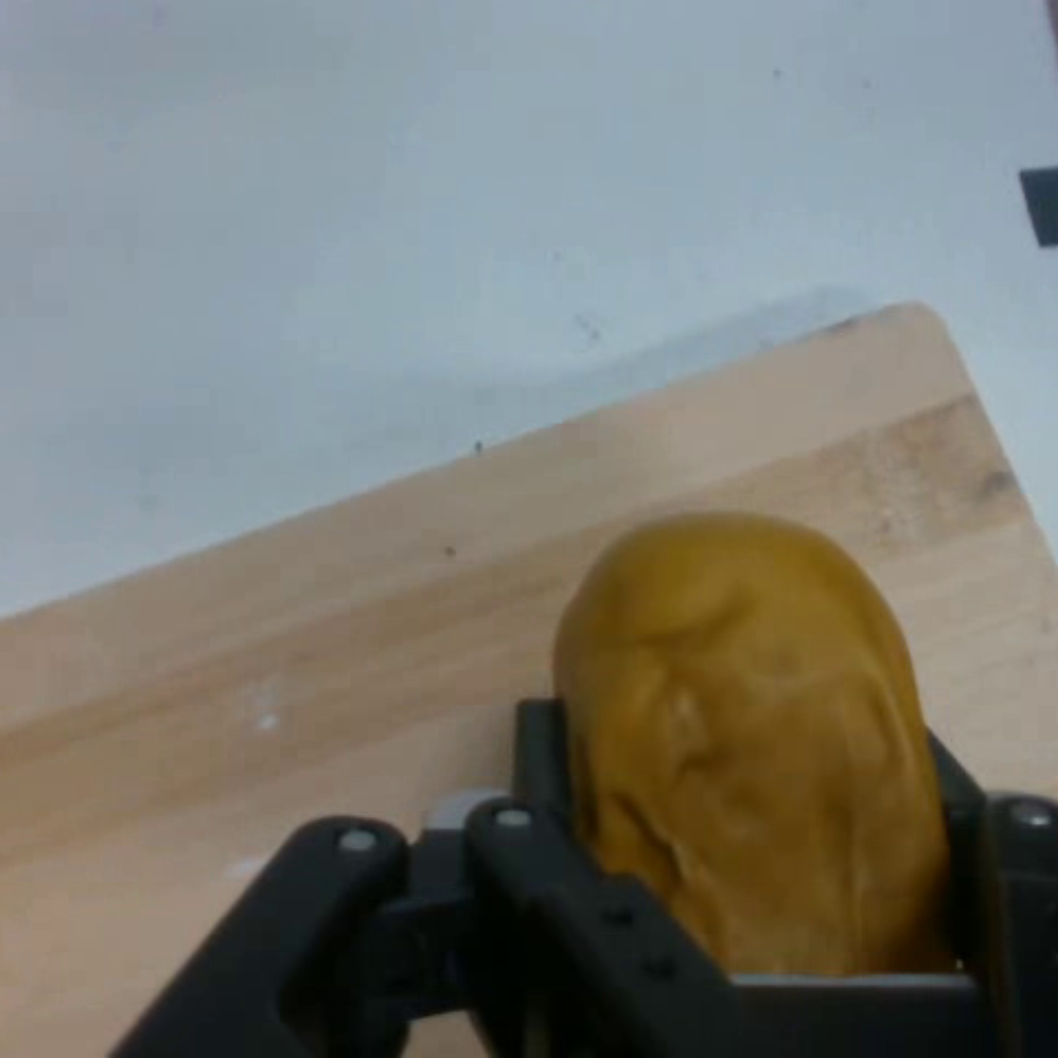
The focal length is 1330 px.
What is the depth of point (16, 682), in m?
0.251
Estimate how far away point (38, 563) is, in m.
0.259
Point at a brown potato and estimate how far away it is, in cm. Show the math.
Position in the image: (752, 741)
Edge pixels: (571, 781), (924, 726)
Size in pixels = sqrt((924 - 571)^2 + (781 - 726)^2) = 357 px
Actual size ≈ 4.0 cm
Distance from the camera = focal length * actual size / size in pixels = 1330 * 4.0 / 357 = 14.9 cm
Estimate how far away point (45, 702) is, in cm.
25.0
